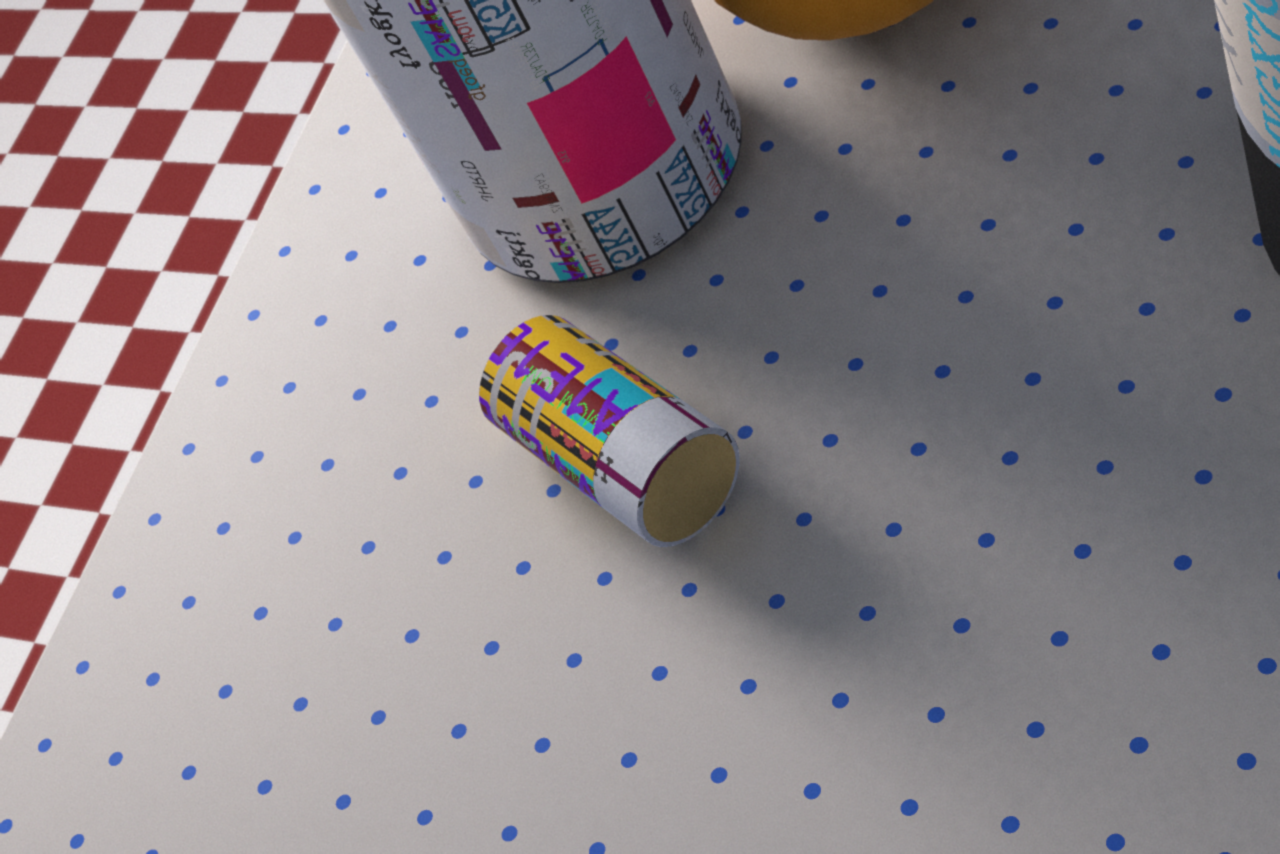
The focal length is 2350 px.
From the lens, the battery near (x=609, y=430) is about 44.7 cm away.
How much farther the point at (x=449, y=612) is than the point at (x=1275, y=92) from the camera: 7.4 cm.
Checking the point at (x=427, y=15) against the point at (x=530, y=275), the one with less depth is the point at (x=427, y=15).
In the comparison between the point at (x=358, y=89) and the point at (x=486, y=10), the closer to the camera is the point at (x=486, y=10).
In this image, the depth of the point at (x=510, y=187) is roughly 47.7 cm.
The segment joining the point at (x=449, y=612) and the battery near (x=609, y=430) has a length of 5.3 cm.
